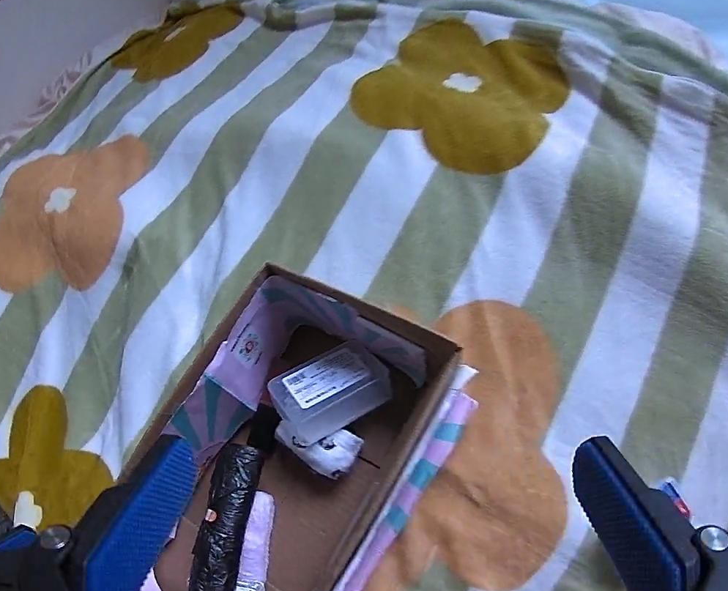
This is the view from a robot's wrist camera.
> Looking at this photo, what's the depth of the black bag roll? Use centimetres. Reply in plain English.
The black bag roll lies at roughly 29.9 cm from the camera.
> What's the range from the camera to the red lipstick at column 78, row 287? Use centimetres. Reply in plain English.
I can't answer that: there isn't a red lipstick in the photo.
> So how far away from us is the striped flower blanket at column 526, row 195 in this picture? Use centimetres. Reply in plain English.
The distance from the camera to the striped flower blanket at column 526, row 195 comes out to 41.8 cm.
> Distance to the spot at pixel column 691, row 124 exceeds distance to the spot at pixel column 421, row 498 by how much? Use centimetres. Reply in plain English.
Compared with the spot at pixel column 421, row 498, the spot at pixel column 691, row 124 is farther from the lens by 6.8 cm.
